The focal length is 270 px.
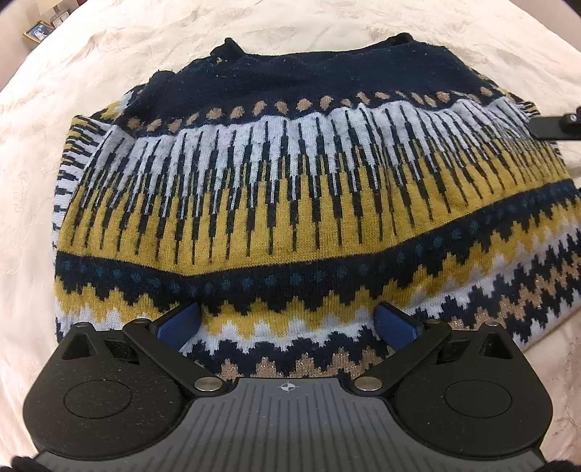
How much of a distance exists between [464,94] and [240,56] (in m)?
0.208

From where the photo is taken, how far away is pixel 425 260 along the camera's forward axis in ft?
0.442

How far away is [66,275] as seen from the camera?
136 millimetres

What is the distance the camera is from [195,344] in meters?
0.132

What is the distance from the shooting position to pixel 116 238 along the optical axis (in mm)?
144

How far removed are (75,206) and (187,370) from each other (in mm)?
159

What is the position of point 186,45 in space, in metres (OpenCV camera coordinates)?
(-0.111, -0.223, 0.229)

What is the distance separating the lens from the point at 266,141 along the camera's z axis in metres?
0.161

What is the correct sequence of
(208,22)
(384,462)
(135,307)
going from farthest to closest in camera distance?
1. (208,22)
2. (135,307)
3. (384,462)

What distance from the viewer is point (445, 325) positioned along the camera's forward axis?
0.272ft

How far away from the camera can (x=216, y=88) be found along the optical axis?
0.617 feet

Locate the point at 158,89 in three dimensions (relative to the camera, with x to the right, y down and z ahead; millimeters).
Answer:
(-112, -136, 191)

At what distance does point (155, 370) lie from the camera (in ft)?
0.210

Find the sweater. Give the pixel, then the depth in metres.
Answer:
(290, 189), 0.148 metres

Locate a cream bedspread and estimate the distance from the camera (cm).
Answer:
(108,54), 24.2 cm

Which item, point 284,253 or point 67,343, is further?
point 284,253

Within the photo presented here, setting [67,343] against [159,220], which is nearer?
[67,343]

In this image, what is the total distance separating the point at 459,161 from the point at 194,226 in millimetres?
172

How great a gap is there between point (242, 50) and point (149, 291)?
22.3cm
